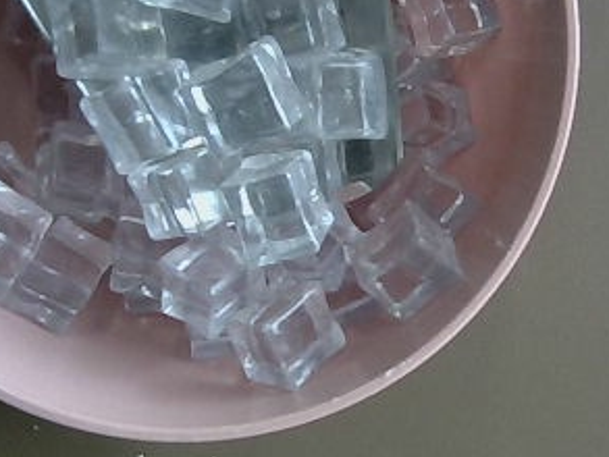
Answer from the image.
A string stretched from the spot at pixel (300, 227) to the spot at pixel (520, 435) would measure 5.7in.
A string stretched from the spot at pixel (583, 15) to the spot at pixel (229, 69) would measure 6.0in.
A string stretched from the spot at pixel (273, 233) to the spot at pixel (21, 171) would measure 3.5in.
Of the spot at pixel (273, 233) and the spot at pixel (520, 435), the camera is farther from the spot at pixel (520, 435).
